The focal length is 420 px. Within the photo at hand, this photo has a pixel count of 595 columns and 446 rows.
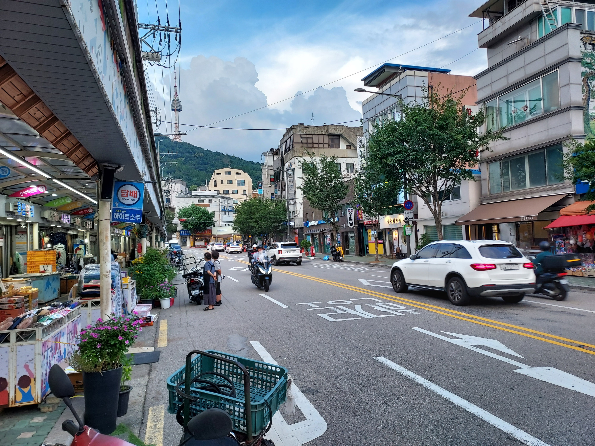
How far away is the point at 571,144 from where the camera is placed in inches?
667

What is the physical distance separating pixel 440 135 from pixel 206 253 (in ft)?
48.4

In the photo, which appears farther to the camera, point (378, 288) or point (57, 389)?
point (378, 288)

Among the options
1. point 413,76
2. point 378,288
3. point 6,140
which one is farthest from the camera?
point 413,76

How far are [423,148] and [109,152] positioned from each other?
1853 cm

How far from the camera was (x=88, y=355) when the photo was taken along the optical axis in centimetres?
431

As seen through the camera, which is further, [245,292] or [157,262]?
[245,292]

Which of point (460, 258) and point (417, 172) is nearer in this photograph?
point (460, 258)

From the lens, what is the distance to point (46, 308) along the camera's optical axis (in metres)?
5.99

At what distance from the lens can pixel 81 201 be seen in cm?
1777

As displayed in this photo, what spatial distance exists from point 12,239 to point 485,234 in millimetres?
23372

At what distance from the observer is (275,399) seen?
122 inches

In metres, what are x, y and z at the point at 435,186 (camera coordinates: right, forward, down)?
(7.57, 23.17, -2.03)

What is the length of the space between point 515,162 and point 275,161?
189 ft

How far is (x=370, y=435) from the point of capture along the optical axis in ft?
12.9

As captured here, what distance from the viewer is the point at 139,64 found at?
24.1 ft

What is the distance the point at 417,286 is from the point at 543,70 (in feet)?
46.3

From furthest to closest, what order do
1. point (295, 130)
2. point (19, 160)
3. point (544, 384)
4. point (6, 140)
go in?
point (295, 130), point (19, 160), point (6, 140), point (544, 384)

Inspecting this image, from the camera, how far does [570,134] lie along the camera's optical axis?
60.7 feet

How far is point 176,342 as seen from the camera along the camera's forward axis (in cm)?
794

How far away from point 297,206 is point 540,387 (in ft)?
199

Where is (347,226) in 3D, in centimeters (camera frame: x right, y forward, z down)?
(513, 4312, 33)

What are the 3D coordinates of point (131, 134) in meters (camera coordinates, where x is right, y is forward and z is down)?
(-2.82, 7.15, -1.50)
